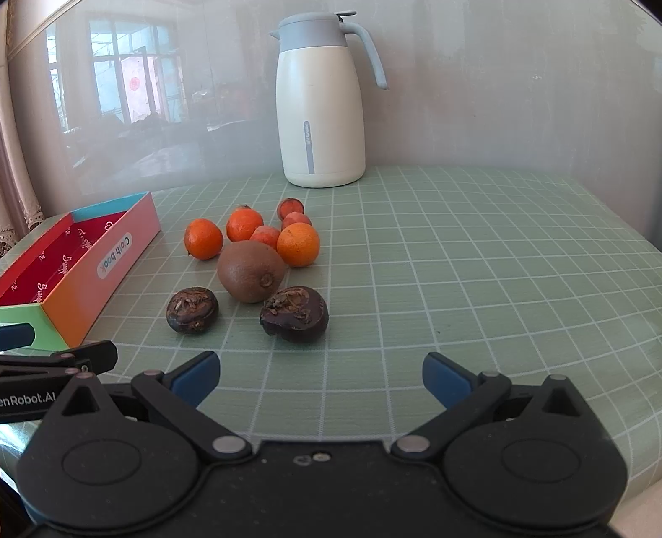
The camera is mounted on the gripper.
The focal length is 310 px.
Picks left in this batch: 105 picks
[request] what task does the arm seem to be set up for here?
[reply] Probably picking fruit into the box
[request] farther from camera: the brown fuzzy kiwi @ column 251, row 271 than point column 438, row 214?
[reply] no
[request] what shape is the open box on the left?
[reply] Rectangular, with low sides
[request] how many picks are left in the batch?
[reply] There are 105 picks left in the batch.
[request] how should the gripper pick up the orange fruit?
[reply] Gently, with a light squeeze
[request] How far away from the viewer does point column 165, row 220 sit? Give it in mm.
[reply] 418
